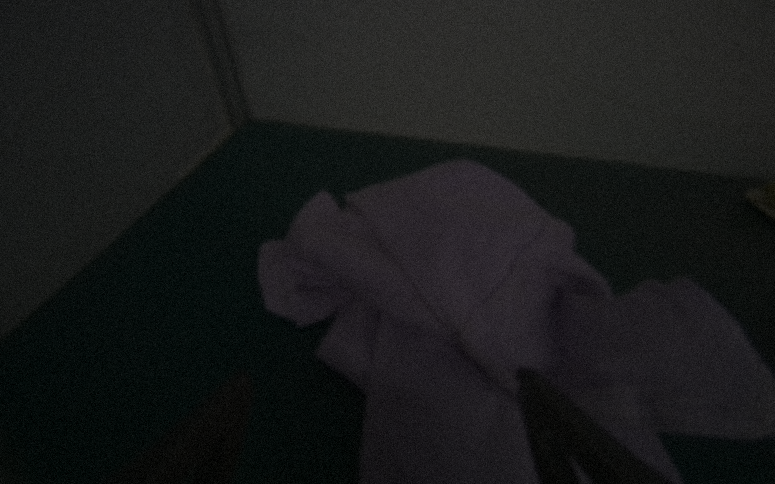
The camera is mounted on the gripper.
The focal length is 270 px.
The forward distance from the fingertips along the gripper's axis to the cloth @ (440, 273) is 0.07 m.
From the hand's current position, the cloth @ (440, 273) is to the right.
